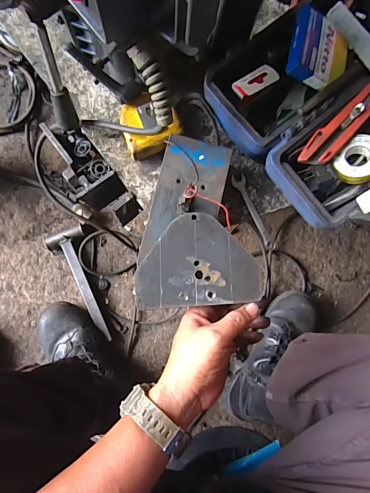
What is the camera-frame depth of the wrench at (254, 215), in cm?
43.9
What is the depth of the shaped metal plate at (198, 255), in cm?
37.5
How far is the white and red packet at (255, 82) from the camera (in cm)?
39.4
